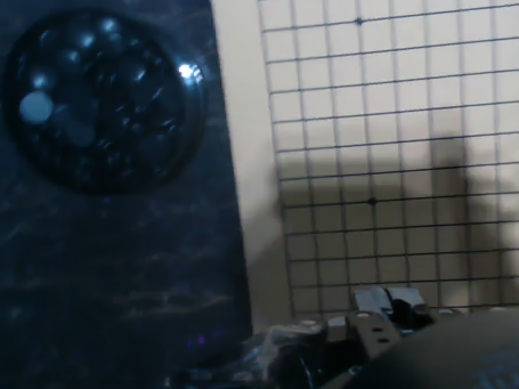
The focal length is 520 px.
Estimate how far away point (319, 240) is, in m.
0.411
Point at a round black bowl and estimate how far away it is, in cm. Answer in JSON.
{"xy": [102, 94], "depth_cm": 35.1}
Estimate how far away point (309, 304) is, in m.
0.422
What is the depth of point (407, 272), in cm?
41.1
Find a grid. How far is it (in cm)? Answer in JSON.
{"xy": [462, 87], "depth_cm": 38.1}
